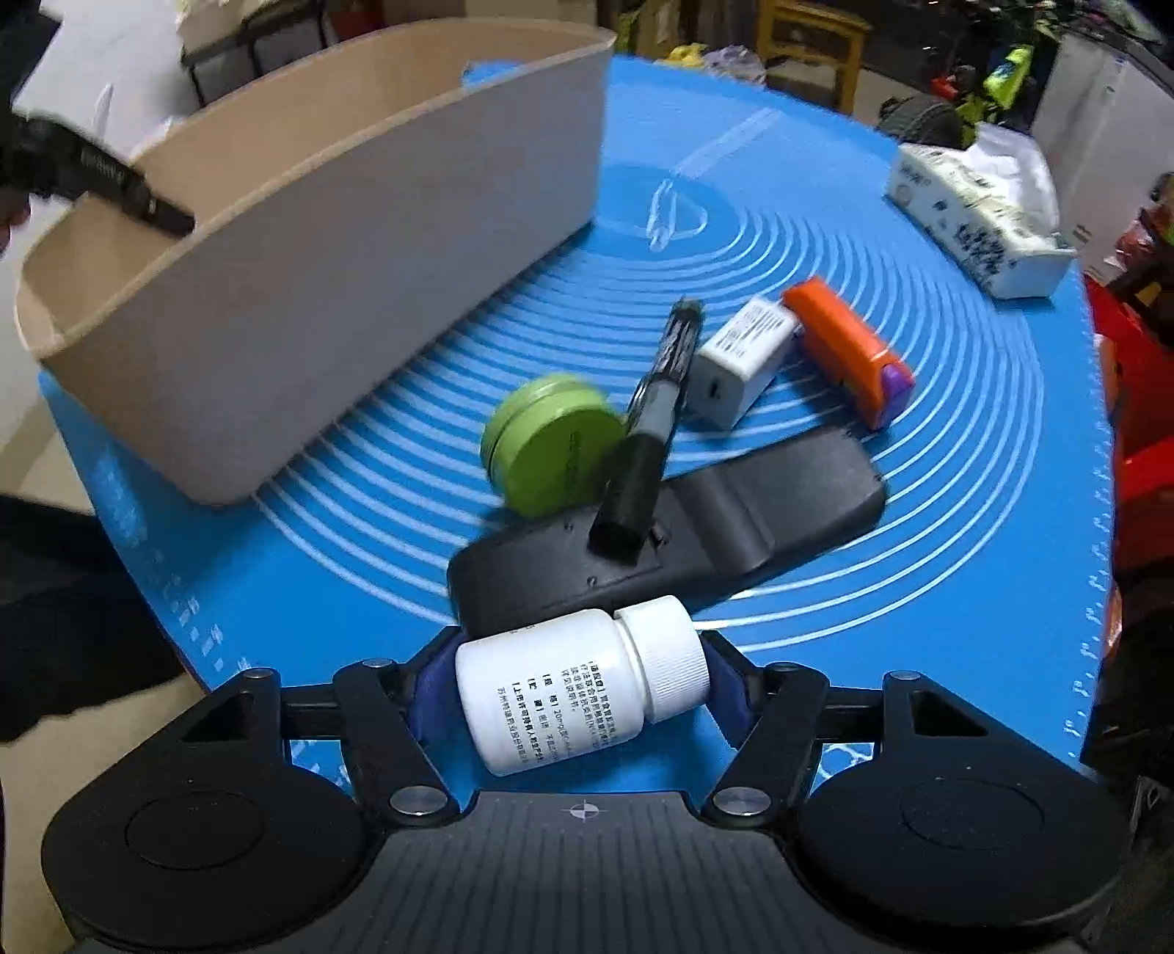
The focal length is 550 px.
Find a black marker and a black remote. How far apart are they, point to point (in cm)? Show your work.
Black marker: pixel (652, 431), depth ≈ 18.1 cm
Black remote: pixel (682, 544), depth ≈ 17.7 cm
Offset in the image plane ≈ 3.8 cm
Depth offset = 18.1 − 17.7 = 0.4 cm
Total distance = √(offset in the image plane² + depth offset²) = √(3.8² + 0.4²) = 3.8 cm
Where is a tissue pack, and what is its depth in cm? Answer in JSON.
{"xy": [976, 220], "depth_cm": 25.6}
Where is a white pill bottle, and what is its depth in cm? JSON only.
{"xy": [580, 682], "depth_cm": 11.4}
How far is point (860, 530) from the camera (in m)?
0.19
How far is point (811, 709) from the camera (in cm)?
7.9
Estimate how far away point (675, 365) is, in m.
0.20
